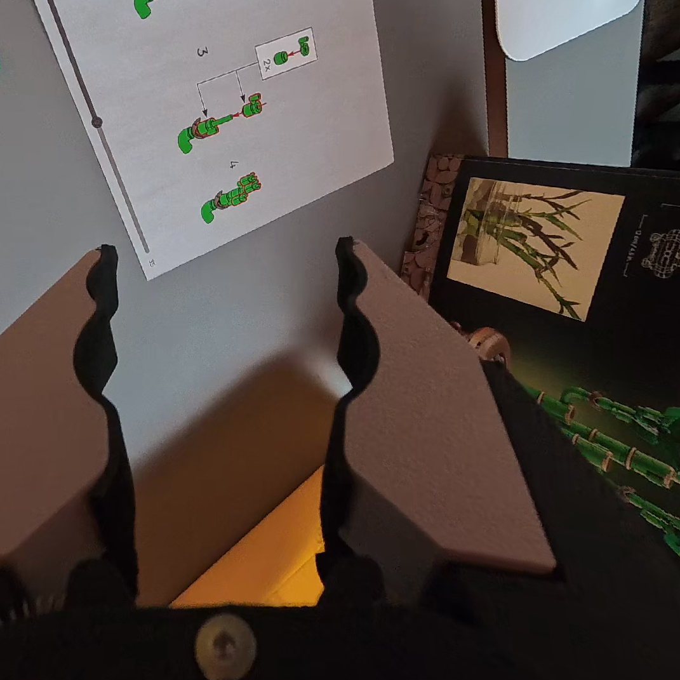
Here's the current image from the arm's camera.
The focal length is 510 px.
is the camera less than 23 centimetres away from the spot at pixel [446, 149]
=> no
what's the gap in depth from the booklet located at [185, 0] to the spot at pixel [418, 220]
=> approximately 14.7 centimetres
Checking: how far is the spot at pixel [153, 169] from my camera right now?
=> approximately 23.4 centimetres
